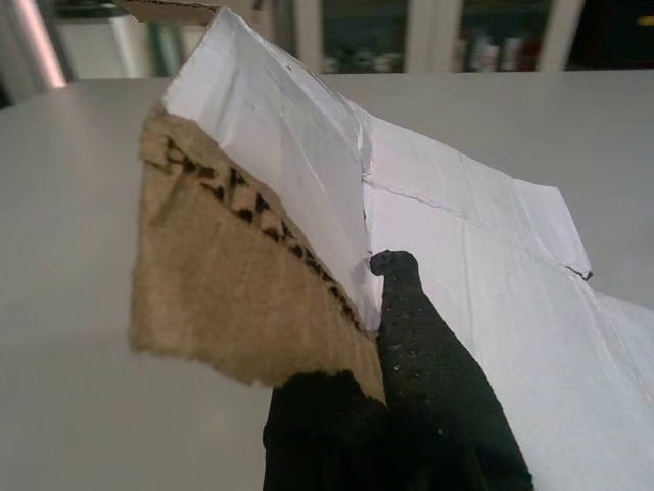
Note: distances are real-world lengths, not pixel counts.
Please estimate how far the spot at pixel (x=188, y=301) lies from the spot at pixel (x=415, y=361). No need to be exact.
Approximately 34 millimetres.
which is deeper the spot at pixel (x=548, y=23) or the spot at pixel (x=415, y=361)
The spot at pixel (x=548, y=23) is more distant.
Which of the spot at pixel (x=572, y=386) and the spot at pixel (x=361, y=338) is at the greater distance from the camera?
The spot at pixel (x=572, y=386) is more distant.
